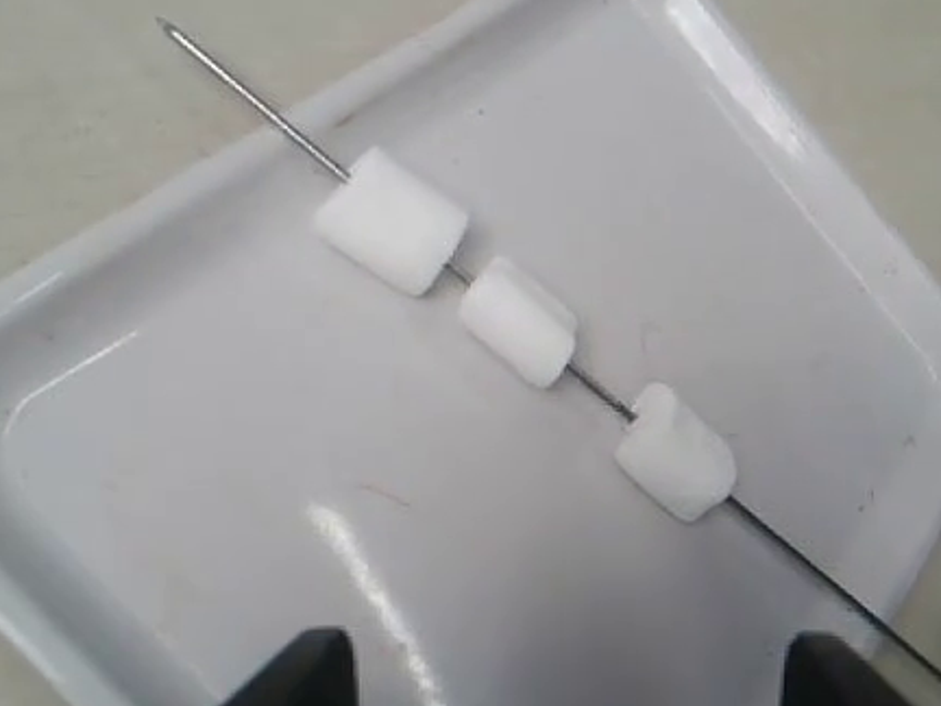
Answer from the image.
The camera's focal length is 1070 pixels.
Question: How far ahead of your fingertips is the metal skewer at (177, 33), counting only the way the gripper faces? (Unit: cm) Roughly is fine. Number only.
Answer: 16

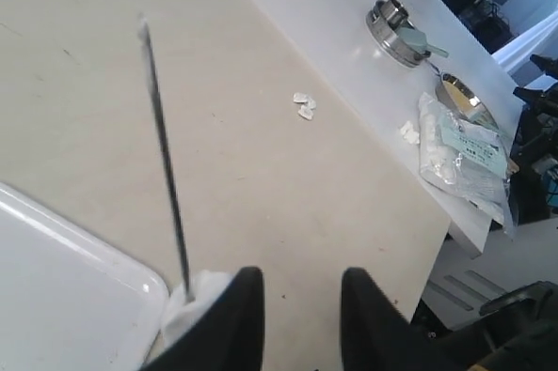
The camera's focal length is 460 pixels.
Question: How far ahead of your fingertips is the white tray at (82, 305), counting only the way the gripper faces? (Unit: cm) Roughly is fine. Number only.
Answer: 22

